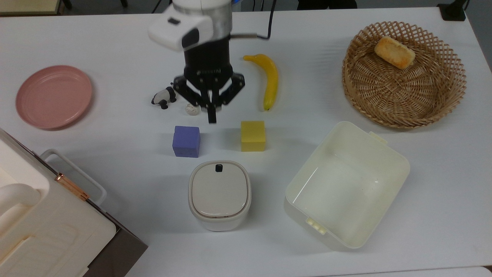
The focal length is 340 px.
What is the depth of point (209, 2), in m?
0.47
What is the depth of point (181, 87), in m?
0.59
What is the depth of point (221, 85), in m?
0.59
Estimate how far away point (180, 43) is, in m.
0.47
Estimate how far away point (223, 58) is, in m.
0.54
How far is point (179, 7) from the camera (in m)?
0.48
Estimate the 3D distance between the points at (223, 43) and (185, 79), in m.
0.10
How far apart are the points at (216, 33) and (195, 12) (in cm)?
4.3
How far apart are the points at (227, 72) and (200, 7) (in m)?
0.13
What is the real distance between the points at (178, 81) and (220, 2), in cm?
16.5
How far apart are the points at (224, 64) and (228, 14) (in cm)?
8.1
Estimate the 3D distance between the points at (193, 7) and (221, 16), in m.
0.04
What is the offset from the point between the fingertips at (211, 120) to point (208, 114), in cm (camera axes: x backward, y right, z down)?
2.4, -0.3, -1.0
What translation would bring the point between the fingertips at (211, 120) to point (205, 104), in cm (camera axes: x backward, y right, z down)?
4.0, -0.8, -2.6
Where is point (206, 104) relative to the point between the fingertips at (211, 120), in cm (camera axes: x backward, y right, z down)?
4.1, -0.6, -2.7
